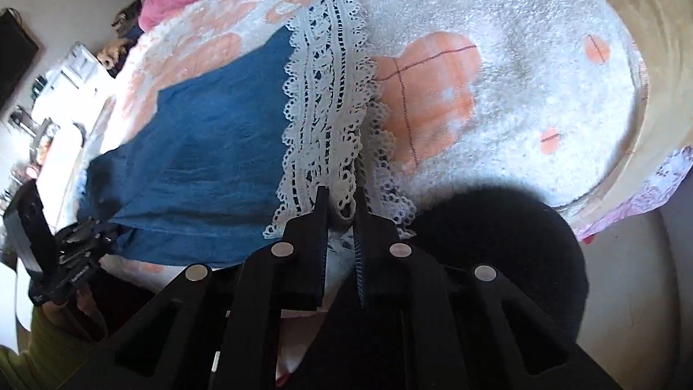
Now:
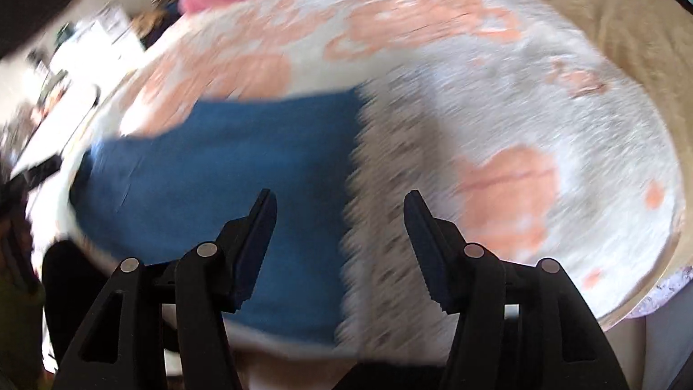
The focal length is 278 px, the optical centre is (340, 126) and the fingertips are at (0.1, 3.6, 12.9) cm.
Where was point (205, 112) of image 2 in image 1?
[169, 98]
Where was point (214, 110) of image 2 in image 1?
[179, 95]
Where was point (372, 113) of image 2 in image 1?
[296, 41]
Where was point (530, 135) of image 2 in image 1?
[442, 22]
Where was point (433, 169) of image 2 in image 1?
[352, 70]
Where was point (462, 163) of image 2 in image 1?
[378, 59]
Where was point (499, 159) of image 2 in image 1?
[413, 47]
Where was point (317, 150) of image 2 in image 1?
[255, 82]
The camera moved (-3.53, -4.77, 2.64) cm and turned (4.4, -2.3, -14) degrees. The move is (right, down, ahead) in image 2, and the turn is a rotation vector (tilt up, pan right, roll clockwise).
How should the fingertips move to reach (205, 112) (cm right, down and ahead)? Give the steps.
Match in image 1: (169, 98)
Lens distortion: too large to triangulate
Estimated depth ≈ 31.7 cm
Right of the camera ≈ -16.8 cm
Down from the camera ≈ -1.8 cm
Offset = (right, down, depth) - fingertips = (-16.8, -1.8, 31.7) - (0.1, 3.6, 12.9) = (-16.9, -5.4, 18.8) cm
Between the fingers? no
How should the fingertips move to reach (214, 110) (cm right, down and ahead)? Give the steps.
Match in image 1: (179, 95)
Lens distortion: too large to triangulate
Estimated depth ≈ 31.3 cm
Right of the camera ≈ -15.4 cm
Down from the camera ≈ -2.0 cm
Offset = (right, down, depth) - fingertips = (-15.4, -2.0, 31.3) - (0.1, 3.6, 12.9) = (-15.5, -5.6, 18.4) cm
Between the fingers? no
